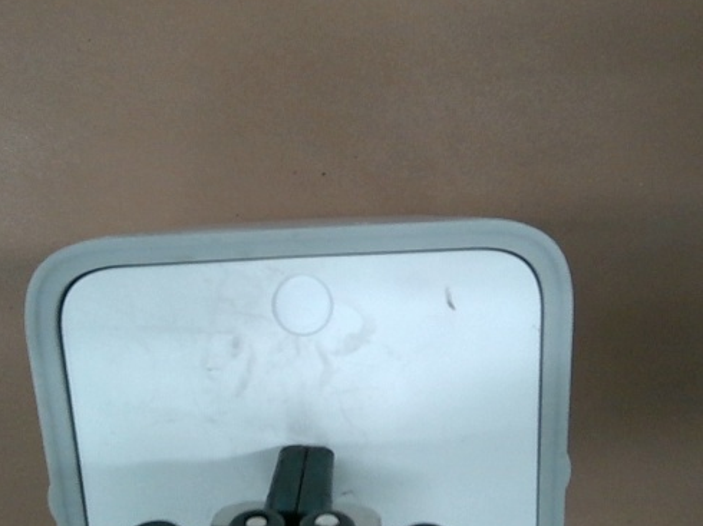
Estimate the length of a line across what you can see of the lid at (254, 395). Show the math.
Physical size ~ 14.0 cm
Opposite edges: (37, 391), (567, 403)
Apparent size = sqrt((567 - 37)**2 + (403 - 391)**2) = 530 px
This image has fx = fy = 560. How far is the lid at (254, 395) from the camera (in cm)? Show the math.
Depth = focal length * physical size / apparent size = 560 * 14.0 / 530 = 14.8 cm
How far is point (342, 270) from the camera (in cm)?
14.2
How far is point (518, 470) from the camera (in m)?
0.152
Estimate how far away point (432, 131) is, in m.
0.252
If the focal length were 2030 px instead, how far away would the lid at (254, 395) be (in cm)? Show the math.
Depth = focal length * physical size / apparent size = 2030 * 14.0 / 530 = 53.6 cm
